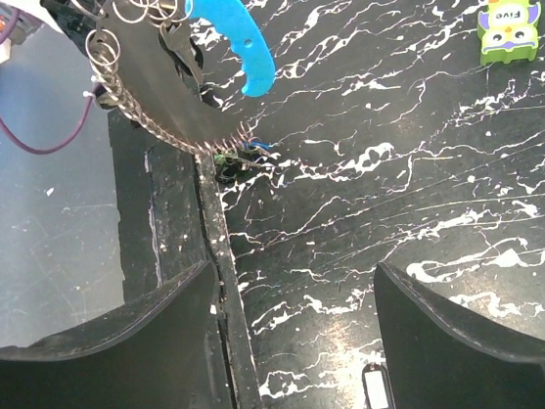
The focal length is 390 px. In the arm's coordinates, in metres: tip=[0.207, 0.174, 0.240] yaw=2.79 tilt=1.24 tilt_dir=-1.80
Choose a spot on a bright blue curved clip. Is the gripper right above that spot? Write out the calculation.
Bright blue curved clip: pixel (216, 4)
Going straight down, the gripper lands at: (379, 324)
Gap right in the picture ≈ -0.064 m
Gap up in the picture ≈ 0.193 m
Picture right, in the arm's axes = (cos(yaw), sin(yaw)) = (cos(2.79), sin(2.79)) = (-0.939, 0.344)
Picture up, in the arm's axes = (-sin(yaw), cos(yaw)) = (-0.344, -0.939)
Move = gap right * picture right + gap up * picture up = -0.064 * (-0.939, 0.344) + 0.193 * (-0.344, -0.939) = (-0.006, -0.203) m
Goal = tip + move = (0.207, 0.174) + (-0.006, -0.203) = (0.201, -0.029) m
Distance to move = sqrt((-0.006)^2 + (-0.203)^2) = 0.203 m
Lined up (within 0.02 m)? 0.203 >= 0.02, so no
